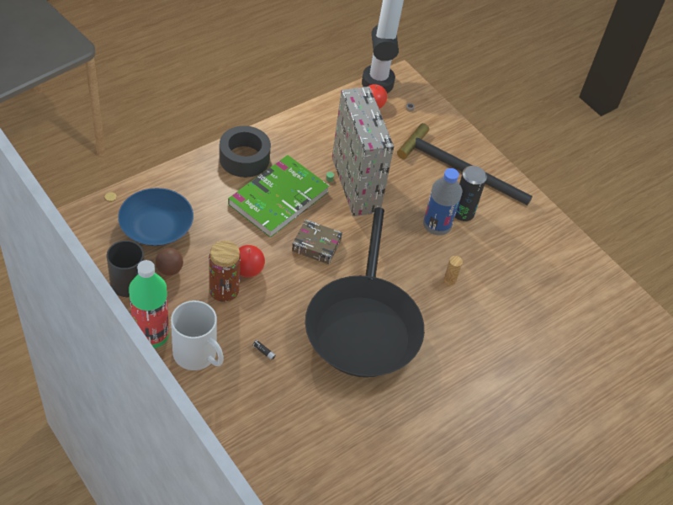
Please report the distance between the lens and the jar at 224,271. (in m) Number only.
1.96

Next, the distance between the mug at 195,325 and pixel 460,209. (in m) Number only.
0.65

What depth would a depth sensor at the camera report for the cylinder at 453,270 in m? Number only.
2.10

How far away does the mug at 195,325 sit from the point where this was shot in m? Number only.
1.97

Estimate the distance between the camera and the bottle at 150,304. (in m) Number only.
1.85

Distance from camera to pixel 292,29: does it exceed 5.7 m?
No

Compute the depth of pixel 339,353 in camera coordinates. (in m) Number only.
2.00

